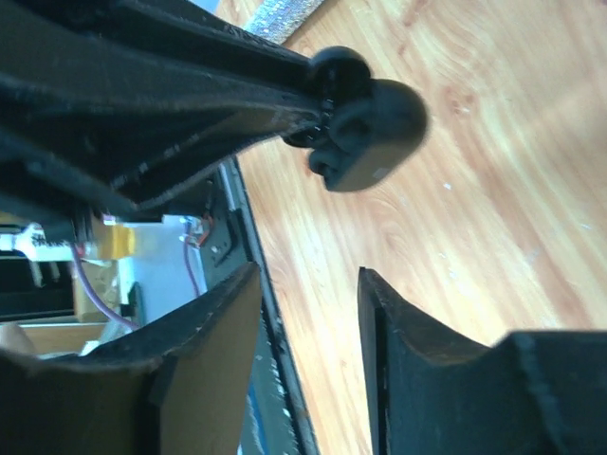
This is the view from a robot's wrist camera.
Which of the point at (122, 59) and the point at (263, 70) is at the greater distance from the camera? The point at (263, 70).
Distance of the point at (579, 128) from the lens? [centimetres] 20.8 centimeters.
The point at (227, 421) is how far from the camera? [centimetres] 9.8 centimeters.
